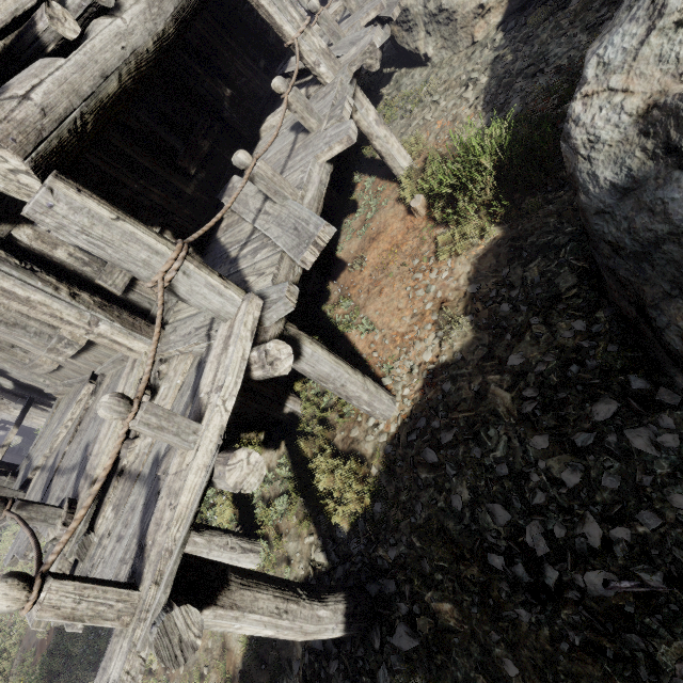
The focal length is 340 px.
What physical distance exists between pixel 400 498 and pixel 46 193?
14.4 feet

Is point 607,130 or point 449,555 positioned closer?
point 607,130

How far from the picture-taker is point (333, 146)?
4199 mm

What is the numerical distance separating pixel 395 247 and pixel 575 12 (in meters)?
4.55

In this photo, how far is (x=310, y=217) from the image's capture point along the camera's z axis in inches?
136

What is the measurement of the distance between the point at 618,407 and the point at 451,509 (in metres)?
1.85

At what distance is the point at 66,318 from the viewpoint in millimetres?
3969

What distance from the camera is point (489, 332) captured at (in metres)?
4.19

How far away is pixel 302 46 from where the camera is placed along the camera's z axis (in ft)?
16.8

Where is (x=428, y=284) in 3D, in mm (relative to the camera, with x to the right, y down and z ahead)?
(1311, -861, 5148)

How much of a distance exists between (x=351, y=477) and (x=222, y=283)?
293 centimetres

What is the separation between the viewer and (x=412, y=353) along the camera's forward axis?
192 inches

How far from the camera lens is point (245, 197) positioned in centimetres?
492

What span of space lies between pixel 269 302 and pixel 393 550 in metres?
3.08

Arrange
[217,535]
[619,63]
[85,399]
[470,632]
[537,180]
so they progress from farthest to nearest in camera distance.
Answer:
[85,399]
[217,535]
[537,180]
[470,632]
[619,63]

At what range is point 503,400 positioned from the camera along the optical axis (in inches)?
147

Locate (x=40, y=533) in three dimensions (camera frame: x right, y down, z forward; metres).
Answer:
(-4.02, 2.56, 4.56)

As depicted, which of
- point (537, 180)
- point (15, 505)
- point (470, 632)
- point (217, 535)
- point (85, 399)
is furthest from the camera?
point (85, 399)

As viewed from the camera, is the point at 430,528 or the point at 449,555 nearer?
the point at 449,555

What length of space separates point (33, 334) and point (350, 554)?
18.0 feet

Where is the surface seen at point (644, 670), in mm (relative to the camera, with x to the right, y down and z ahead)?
(2061, 2243, 2326)

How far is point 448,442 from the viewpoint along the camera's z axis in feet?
13.0
